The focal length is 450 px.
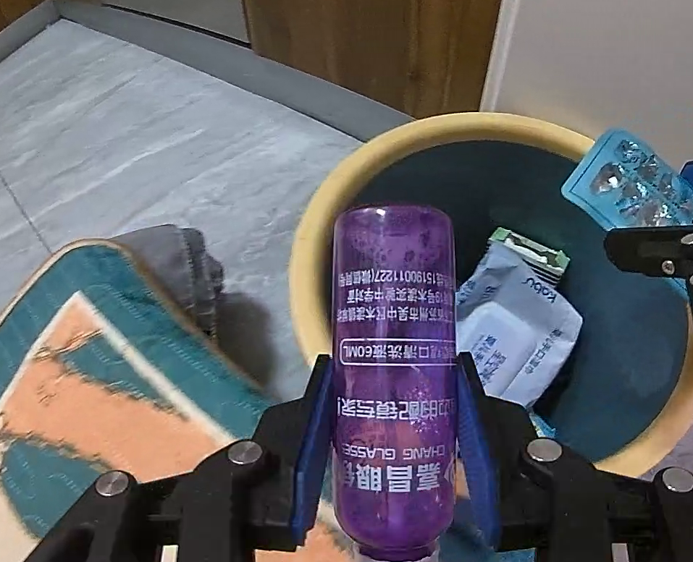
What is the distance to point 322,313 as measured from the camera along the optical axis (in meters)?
0.224

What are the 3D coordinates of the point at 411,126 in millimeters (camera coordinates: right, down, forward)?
(43, -105, 289)

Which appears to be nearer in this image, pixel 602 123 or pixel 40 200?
pixel 602 123

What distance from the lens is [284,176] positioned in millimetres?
632

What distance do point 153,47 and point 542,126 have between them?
35.97 inches

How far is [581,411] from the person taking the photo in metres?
0.343

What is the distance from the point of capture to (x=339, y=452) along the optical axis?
0.103 m

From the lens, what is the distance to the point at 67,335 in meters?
0.250

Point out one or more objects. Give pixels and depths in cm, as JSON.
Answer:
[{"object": "grey-white wipes packet", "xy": [516, 335], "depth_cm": 35.7}, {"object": "blister pack", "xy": [642, 192], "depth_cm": 16.2}, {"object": "round bin", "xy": [322, 192], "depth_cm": 26.1}, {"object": "purple spray bottle", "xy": [392, 359], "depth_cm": 10.2}]

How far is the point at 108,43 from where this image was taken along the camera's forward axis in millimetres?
924

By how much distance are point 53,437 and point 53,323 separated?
7.6cm

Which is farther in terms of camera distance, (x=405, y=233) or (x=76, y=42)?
(x=76, y=42)

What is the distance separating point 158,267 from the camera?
0.353 metres

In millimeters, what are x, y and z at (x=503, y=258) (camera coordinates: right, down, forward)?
(128, -18, 348)

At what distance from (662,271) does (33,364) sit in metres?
0.345

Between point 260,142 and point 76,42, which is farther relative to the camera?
point 76,42

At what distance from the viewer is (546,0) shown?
0.737 ft

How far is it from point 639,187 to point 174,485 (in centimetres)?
20.1
